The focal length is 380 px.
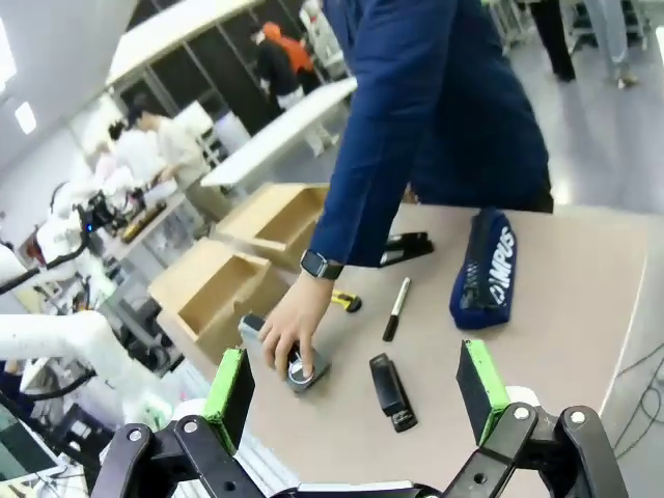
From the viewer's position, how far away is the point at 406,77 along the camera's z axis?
1.602 ft

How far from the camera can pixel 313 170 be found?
3.736 m

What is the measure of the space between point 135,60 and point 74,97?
49.25 inches

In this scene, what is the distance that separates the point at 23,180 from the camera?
4.053 m

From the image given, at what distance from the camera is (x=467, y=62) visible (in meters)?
0.602

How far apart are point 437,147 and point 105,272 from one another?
262.2 centimetres

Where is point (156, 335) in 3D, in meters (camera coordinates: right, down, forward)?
(-1.345, 0.604, 2.640)

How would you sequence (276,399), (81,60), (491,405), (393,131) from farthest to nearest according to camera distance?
(81,60) → (276,399) → (393,131) → (491,405)

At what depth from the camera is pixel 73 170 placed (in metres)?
4.569

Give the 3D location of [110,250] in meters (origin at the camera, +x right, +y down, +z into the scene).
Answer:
(-1.580, -0.042, 2.384)

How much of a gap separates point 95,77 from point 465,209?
5.015m

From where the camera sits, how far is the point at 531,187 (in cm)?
73.2

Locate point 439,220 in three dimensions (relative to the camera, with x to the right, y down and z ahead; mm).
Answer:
(223, -75, 769)

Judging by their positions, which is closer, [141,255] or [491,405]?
[491,405]

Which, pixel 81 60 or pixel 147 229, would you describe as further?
pixel 81 60

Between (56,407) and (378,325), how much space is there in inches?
103.02

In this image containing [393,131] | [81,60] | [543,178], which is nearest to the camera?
[393,131]

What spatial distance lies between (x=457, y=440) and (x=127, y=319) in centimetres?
232.5

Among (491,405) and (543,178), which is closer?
(491,405)

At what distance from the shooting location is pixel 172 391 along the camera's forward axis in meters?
0.995

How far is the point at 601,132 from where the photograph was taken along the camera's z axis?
1834mm

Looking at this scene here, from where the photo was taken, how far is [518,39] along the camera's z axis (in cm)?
384.9

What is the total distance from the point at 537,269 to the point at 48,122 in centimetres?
541.1
